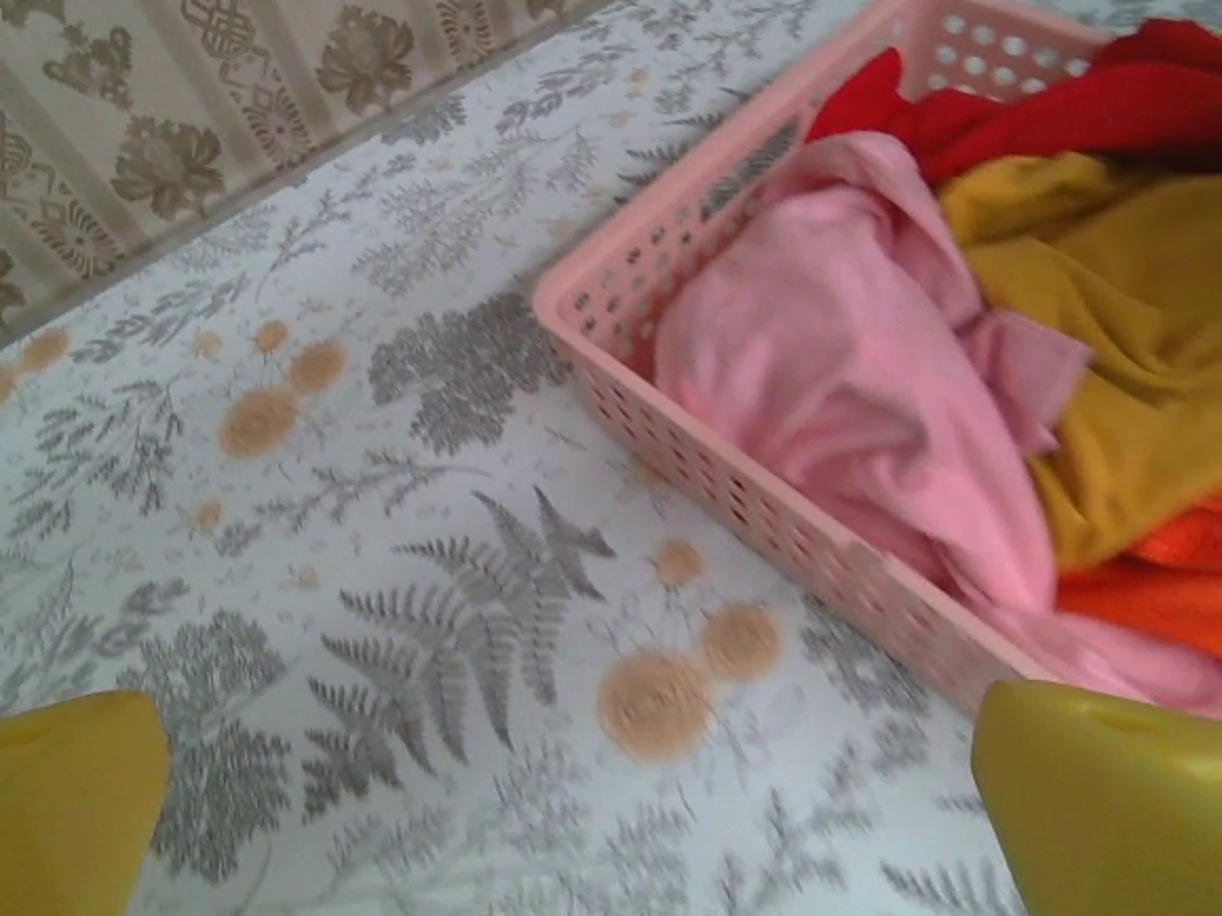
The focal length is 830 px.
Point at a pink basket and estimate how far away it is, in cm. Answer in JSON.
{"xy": [971, 41], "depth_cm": 37.2}
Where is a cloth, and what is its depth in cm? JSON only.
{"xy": [1098, 252], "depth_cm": 24.1}
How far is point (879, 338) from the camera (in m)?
0.237
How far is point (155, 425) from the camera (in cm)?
42.5
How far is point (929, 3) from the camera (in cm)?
37.1
